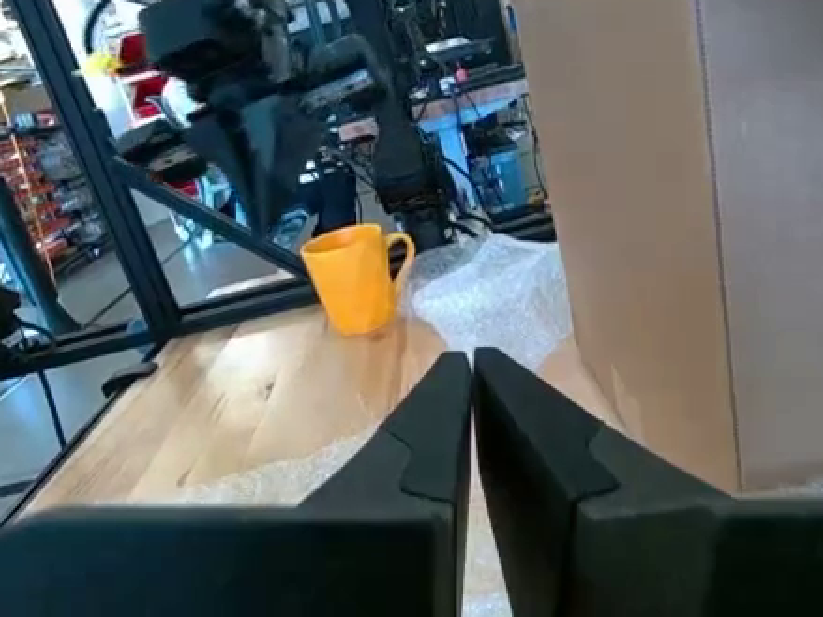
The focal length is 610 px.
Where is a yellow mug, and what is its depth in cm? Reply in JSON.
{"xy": [344, 254], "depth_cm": 60.0}
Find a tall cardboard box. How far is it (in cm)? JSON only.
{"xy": [773, 79], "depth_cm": 17.5}
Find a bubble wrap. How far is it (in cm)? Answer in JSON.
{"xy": [484, 289], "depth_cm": 60.8}
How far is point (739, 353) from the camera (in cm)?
20.5
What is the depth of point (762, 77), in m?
0.175
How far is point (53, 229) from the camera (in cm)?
349.2
